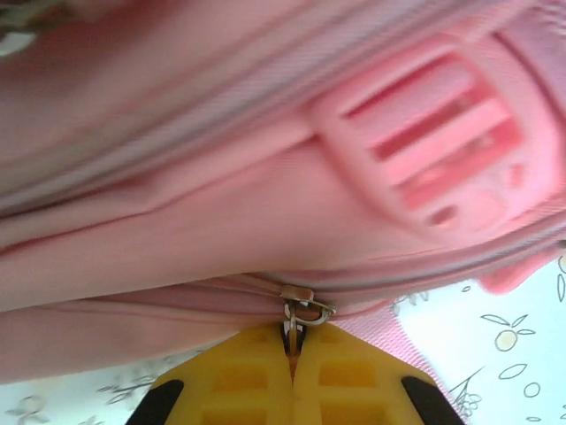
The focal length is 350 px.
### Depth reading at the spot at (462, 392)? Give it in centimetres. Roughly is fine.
12 centimetres

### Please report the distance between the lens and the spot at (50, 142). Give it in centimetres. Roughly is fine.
7 centimetres

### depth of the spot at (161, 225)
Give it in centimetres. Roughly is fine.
8 centimetres

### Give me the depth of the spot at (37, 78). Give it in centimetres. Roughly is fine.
8 centimetres

